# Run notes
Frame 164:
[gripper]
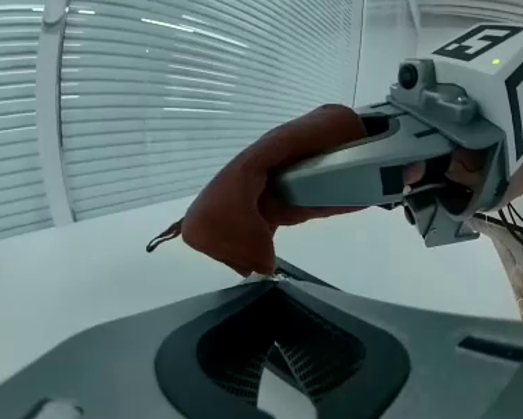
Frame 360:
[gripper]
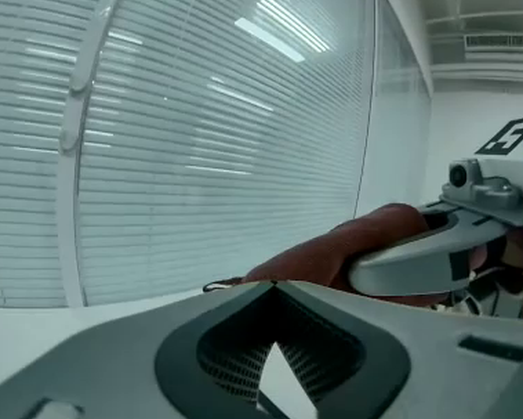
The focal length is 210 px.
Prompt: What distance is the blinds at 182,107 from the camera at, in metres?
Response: 0.408

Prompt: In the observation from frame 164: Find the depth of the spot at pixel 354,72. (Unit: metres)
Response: 0.772

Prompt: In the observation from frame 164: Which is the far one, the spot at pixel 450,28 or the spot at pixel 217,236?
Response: spot at pixel 450,28

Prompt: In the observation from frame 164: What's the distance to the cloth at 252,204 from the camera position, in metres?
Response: 0.119

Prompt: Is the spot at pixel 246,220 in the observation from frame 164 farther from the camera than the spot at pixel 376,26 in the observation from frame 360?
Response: No.

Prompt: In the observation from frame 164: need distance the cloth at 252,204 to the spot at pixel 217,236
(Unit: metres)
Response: 0.027

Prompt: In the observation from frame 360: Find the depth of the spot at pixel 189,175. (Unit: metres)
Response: 0.460

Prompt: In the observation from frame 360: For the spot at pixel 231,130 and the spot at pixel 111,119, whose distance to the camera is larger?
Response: spot at pixel 231,130

